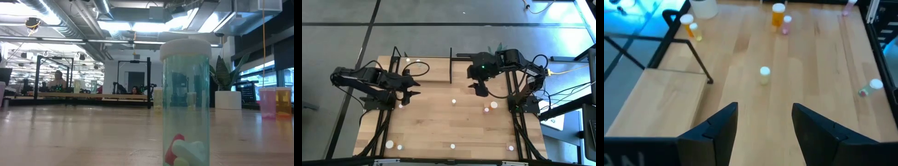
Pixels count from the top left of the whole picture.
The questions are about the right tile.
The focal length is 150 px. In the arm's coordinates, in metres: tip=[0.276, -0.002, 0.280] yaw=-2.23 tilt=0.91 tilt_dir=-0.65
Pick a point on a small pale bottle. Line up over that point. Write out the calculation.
Small pale bottle: pixel (764, 74)
Going straight down, the gripper lands at: (758, 156)
Offset right in the image ≈ 0.018 m
Offset up in the image ≈ 0.191 m
Image right, in the arm's axes = (cos(yaw), sin(yaw)) = (cos(-2.23), sin(-2.23)) = (-0.612, -0.790)
Image up, in the arm's axes = (-sin(yaw), cos(yaw)) = (0.790, -0.612)
Move = offset right × image right + offset up × image up = 0.018 × (-0.612, -0.790) + 0.191 × (0.790, -0.612) = (0.140, -0.131) m
New position = tip + move = (0.276, -0.002) + (0.140, -0.131) = (0.416, -0.133) m
Length of the move = √(0.140² + (-0.131)²) = 0.192 m
Lined up before moving (within 0.02 m)? 0.192 ≥ 0.02, so no
